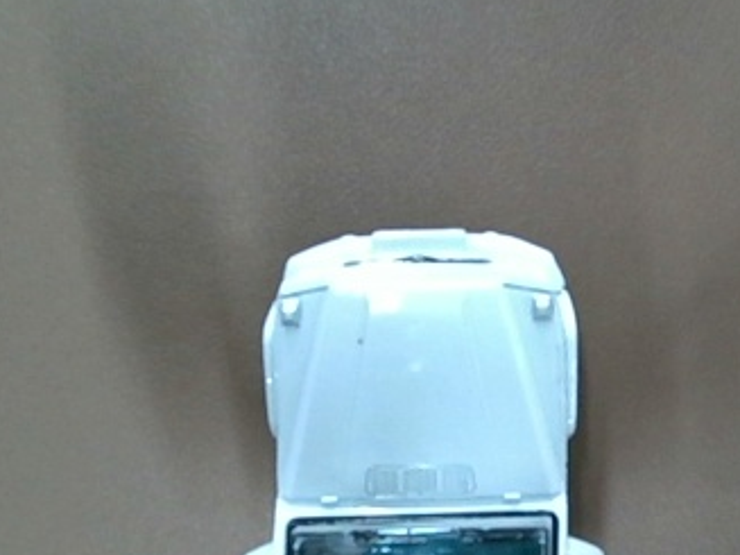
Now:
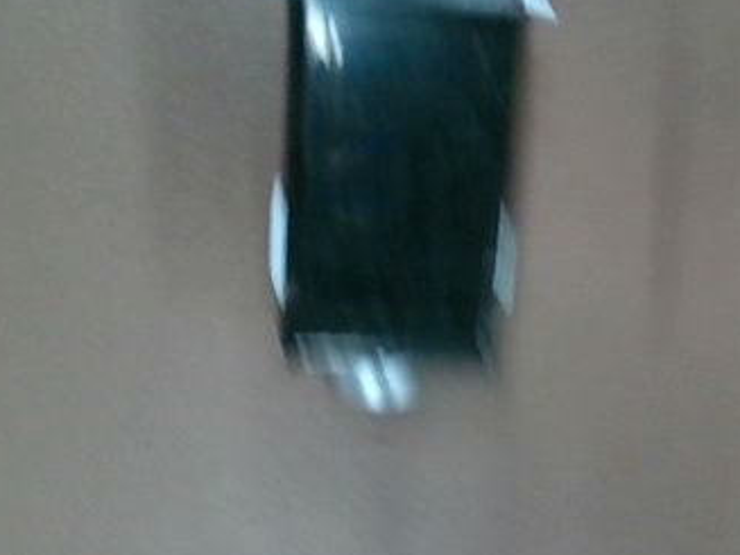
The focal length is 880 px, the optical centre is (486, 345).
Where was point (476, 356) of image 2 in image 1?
moved
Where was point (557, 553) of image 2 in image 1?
out of view
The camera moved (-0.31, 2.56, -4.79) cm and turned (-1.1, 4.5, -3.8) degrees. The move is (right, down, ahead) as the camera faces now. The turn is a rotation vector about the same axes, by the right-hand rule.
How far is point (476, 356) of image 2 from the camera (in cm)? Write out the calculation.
Match in image 1: it moved, so can't triangulate
Depth by eye ≈ 22.0 cm
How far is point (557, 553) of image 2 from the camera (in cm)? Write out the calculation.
Match in image 1: out of view, so can't triangulate
Depth by eye ≈ 24.3 cm
